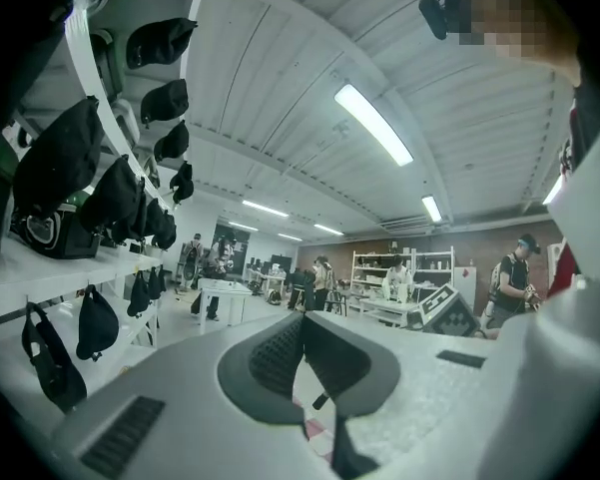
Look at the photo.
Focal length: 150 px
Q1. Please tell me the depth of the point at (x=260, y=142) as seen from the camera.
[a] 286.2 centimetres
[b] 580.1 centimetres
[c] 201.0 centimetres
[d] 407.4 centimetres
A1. c

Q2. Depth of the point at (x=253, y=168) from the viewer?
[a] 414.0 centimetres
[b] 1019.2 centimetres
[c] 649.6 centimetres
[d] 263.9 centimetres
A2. d

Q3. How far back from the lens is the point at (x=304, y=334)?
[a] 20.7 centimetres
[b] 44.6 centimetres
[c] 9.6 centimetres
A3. c

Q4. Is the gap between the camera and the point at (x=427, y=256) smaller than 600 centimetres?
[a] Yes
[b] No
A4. a

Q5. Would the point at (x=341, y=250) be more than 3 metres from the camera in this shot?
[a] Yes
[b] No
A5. a

